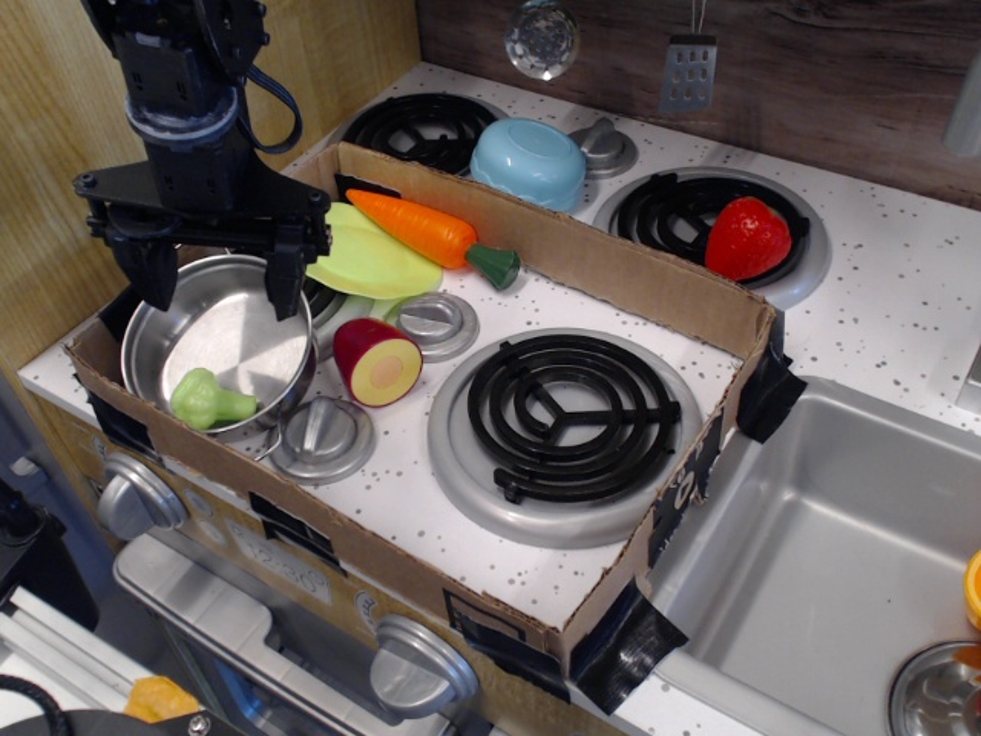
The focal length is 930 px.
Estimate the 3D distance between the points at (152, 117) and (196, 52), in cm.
3.5
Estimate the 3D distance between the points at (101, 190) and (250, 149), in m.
0.06
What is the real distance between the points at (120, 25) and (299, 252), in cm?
11.0
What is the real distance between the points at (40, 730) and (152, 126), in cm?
20.2
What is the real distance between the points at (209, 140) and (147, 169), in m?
0.06
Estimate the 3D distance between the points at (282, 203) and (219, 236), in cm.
3.5
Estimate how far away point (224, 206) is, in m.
0.37
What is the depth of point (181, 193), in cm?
36.4
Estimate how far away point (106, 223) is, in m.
0.39
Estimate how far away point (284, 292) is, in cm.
40.4
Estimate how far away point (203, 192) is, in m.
0.36
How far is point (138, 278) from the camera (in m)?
0.40
